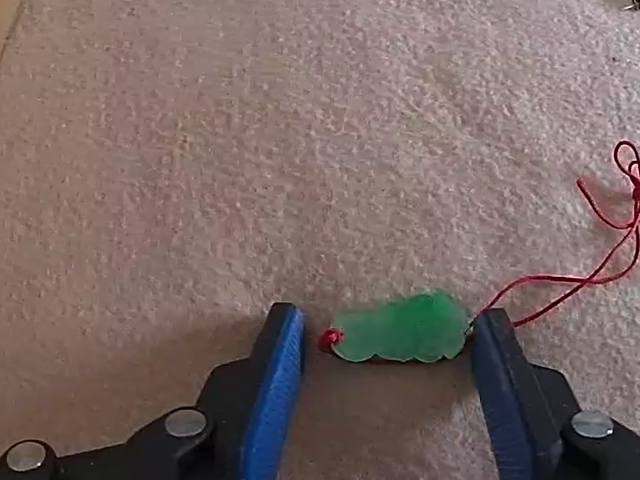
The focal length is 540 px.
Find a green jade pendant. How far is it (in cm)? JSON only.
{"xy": [413, 329], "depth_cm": 11.9}
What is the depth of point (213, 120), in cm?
14.4
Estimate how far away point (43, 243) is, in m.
0.121
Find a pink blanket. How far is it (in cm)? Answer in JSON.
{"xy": [325, 59], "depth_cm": 15.8}
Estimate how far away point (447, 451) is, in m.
0.111
